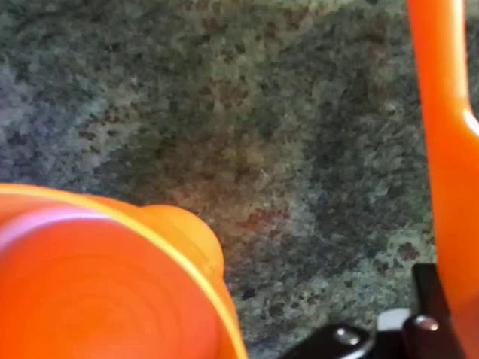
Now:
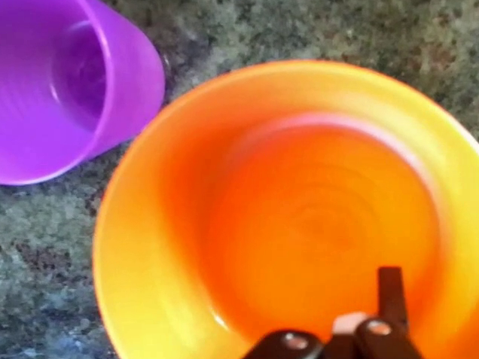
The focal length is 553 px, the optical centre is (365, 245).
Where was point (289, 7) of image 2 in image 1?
[67, 62]
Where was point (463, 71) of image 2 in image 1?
[258, 105]
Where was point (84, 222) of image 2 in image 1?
out of view
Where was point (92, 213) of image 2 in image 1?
out of view
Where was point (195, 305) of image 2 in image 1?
out of view
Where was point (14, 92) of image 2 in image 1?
out of view
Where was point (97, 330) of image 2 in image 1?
out of view
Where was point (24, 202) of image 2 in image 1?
out of view
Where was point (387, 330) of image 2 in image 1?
on the gripper
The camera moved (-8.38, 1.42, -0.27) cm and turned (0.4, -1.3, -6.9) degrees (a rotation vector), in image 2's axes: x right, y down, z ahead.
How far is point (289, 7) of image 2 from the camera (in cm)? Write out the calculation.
Match in image 1: (67, 62)
Lens distortion: small
With the camera's turn undone = (67, 62) rotated by (-0.4, 1.3, 6.9) degrees = (107, 35)
Shift in x = 107 - 289 = -182 px
Pixels from centre = 107 - 365 = -258 px
Depth = (focal length × move right - pixels from centre × move ahead) / shift = (553 × (-8.38) - (-258) × (-0.27)) / (-182) = (-4634.14 - 69.66) / (-182) = -4703.8 / (-182) = 25.8 cm
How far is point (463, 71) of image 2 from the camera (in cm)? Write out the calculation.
Match in image 1: (258, 105)
Lens distortion: small
With the camera's turn undone = (258, 105) rotated by (-0.4, 1.3, 6.9) degrees = (288, 99)
Shift in x = 288 - 463 = -175 px
Pixels from centre = 288 - 365 = -77 px
Depth = (focal length × move right - pixels from centre × move ahead) / shift = (553 × (-8.38) - (-77) × (-0.27)) / (-175) = (-4634.14 - 20.79) / (-175) = -4654.93 / (-175) = 26.6 cm
